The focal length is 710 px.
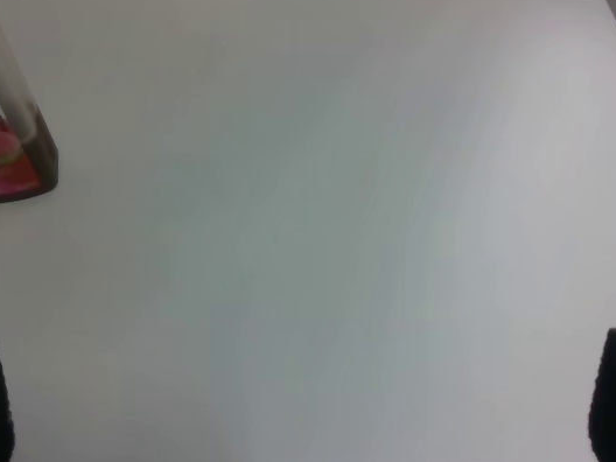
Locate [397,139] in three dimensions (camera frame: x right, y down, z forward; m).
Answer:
(0.056, -0.058, 0.451)

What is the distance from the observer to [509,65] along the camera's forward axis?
0.49m

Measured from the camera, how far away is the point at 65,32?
508 mm

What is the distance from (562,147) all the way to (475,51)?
10.0 centimetres

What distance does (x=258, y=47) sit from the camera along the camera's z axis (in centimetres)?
50.1

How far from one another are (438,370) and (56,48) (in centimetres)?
34.2

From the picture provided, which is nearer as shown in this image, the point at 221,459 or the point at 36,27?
the point at 221,459

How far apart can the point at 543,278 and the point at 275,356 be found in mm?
152

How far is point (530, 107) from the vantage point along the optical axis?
47.0 centimetres

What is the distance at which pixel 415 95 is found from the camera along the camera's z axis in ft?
1.56

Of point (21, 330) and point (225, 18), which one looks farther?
point (225, 18)

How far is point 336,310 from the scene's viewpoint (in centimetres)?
37.6

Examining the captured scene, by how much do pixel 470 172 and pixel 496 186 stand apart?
0.02m

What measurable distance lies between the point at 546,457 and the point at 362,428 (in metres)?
0.08

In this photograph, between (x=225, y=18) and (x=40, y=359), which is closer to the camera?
(x=40, y=359)

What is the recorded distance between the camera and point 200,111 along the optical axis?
462 millimetres

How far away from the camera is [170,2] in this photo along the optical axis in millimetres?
530

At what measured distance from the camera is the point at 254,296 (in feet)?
1.24

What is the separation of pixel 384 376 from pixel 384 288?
51 millimetres

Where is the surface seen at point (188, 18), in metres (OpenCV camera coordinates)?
(-0.088, -0.156, 0.520)

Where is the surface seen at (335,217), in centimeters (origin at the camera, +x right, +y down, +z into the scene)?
(1.6, -0.8, 41.3)
